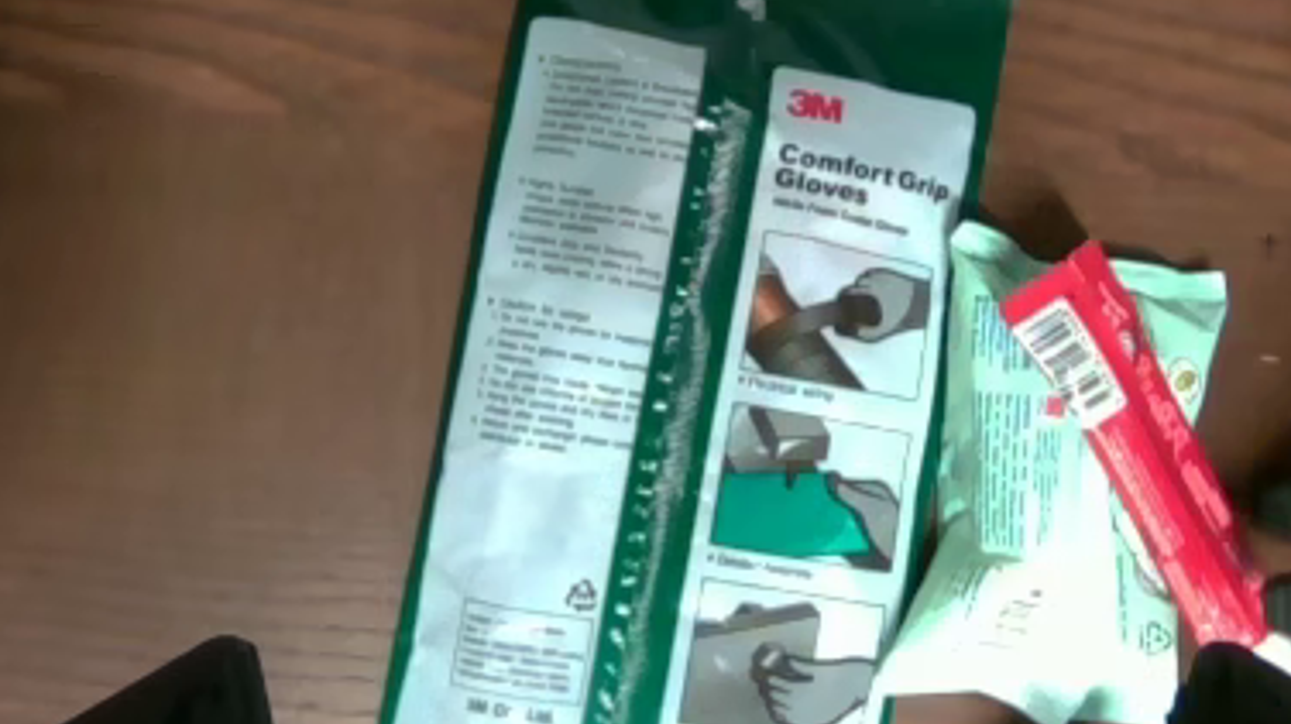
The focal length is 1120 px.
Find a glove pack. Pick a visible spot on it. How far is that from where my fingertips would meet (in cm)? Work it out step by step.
Where the fingertips would meet: pixel (702, 705), depth ≈ 9.5 cm
Glove pack: pixel (705, 379), depth ≈ 29.6 cm
Forward = object depth − fingertip depth = 29.6 − 9.5 = 20.1 cm
Right of the fingertips ≈ -0.1 cm
Down from the fingertips ≈ -1.6 cm
Straight-line distance = √(forward² + right² + down²) = √(20.1² + (-0.1)² + (-1.6)²) = 20.2 cm
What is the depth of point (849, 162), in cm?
30.6
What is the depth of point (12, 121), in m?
0.296
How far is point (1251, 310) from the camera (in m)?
0.326
